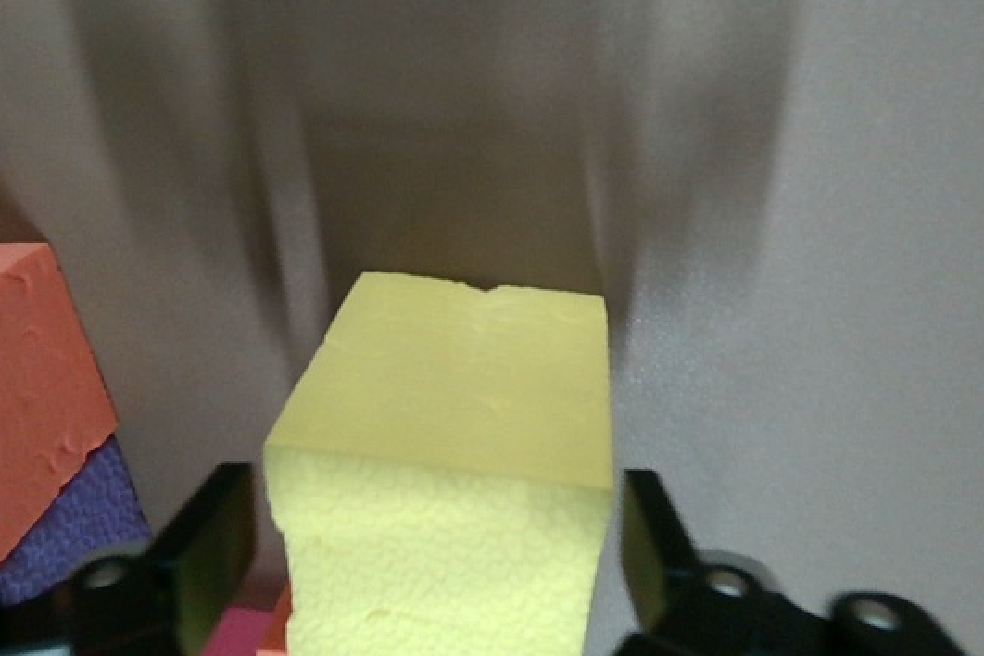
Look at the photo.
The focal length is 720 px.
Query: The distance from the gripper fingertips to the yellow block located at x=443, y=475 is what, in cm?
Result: About 5.5 centimeters
